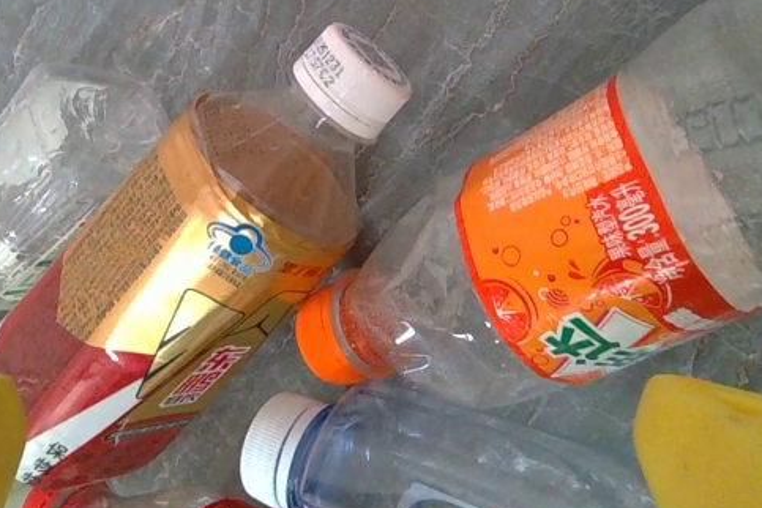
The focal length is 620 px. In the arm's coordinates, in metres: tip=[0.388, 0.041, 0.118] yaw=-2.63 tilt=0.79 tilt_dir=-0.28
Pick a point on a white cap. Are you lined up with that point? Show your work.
White cap: at (352, 84)
Spot straight below the gripper: (465, 345)
Offset right in the picture ≈ -0.029 m
Offset up in the picture ≈ 0.062 m
Picture right, in the arm's axes = (cos(yaw), sin(yaw)) = (cos(-2.63), sin(-2.63)) = (-0.872, -0.490)
Picture up, in the arm's axes = (-sin(yaw), cos(yaw)) = (0.490, -0.872)
Move = offset right × picture right + offset up × picture up = -0.029 × (-0.872, -0.490) + 0.062 × (0.490, -0.872) = (0.056, -0.040) m
Target = tip + move = (0.388, 0.041) + (0.056, -0.040) = (0.444, 0.001) m
Length of the move = √(0.056² + (-0.040)²) = 0.069 m
Lined up (within 0.02 m)? 0.069 ≥ 0.02, so no
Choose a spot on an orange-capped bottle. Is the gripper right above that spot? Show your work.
Orange-capped bottle: at (573, 256)
Spot straight below the gripper: (465, 345)
Offset right in the picture ≈ 0.025 m
Offset up in the picture ≈ 0.020 m
Picture right, in the arm's axes = (cos(yaw), sin(yaw)) = (cos(-2.63), sin(-2.63)) = (-0.872, -0.490)
Picture up, in the arm's axes = (-sin(yaw), cos(yaw)) = (0.490, -0.872)
Move = offset right × picture right + offset up × picture up = 0.025 × (-0.872, -0.490) + 0.020 × (0.490, -0.872) = (-0.012, -0.030) m
Target = tip + move = (0.388, 0.041) + (-0.012, -0.030) = (0.376, 0.011) m
Length of the move = √((-0.012)² + (-0.030)²) = 0.032 m
Lined up (within 0.02 m)? 0.032 ≥ 0.02, so no
